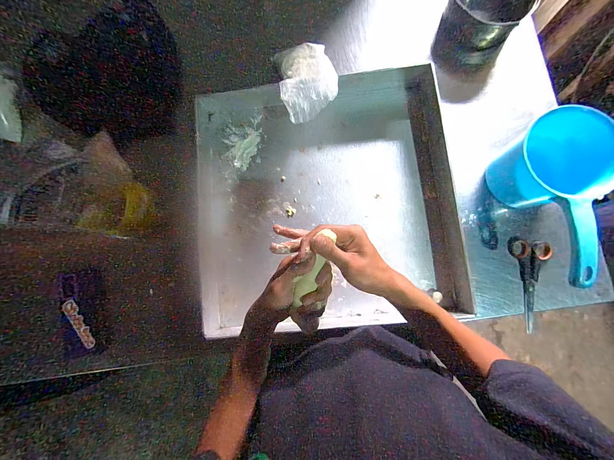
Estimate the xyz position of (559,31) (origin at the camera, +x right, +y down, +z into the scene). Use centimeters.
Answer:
(105.4, -82.8, 111.0)

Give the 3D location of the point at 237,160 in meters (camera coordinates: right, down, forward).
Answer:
(-0.144, -0.144, 0.547)

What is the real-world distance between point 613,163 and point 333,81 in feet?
1.395

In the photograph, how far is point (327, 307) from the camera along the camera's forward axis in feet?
1.635

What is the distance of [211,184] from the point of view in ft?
1.765

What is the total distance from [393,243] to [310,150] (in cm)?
24.4

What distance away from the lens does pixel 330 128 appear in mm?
527

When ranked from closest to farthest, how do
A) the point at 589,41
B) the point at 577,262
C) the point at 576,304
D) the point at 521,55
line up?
the point at 577,262
the point at 576,304
the point at 521,55
the point at 589,41

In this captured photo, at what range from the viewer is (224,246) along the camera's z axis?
527mm

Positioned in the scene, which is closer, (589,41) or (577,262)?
(577,262)

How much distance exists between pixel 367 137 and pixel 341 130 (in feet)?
0.176

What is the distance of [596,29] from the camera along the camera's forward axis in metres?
0.981

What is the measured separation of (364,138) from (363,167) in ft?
0.195

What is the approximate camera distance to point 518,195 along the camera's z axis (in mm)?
462

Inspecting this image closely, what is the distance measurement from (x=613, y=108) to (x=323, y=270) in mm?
1586

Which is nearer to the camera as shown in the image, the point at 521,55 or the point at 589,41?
the point at 521,55

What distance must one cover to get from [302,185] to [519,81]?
1.523ft

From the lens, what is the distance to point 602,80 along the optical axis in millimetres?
1041

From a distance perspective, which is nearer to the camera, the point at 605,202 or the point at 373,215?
the point at 373,215

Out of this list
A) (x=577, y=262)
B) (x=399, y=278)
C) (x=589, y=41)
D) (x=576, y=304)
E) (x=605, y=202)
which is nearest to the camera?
(x=399, y=278)

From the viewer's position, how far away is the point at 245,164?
54.7 cm

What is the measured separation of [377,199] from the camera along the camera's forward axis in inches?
20.29

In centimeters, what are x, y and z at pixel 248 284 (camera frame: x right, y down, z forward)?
(-11.6, 10.8, 52.2)
